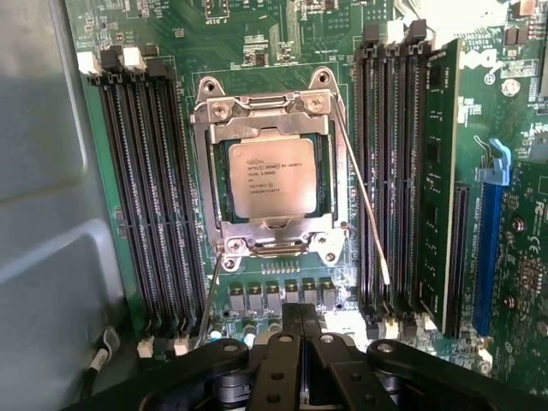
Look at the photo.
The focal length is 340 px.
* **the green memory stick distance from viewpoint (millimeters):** 152
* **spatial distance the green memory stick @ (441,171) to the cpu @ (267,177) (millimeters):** 81
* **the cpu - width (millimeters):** 44
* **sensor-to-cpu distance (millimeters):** 170
